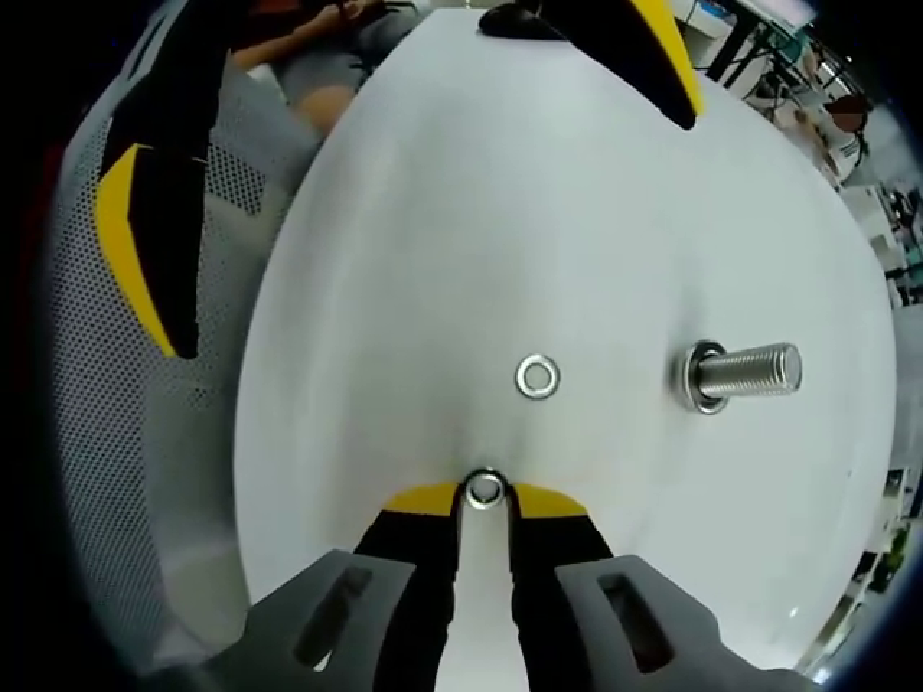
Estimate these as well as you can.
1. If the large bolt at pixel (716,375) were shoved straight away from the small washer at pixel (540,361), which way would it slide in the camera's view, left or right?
right
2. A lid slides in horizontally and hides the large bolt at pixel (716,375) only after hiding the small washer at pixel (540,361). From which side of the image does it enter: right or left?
left
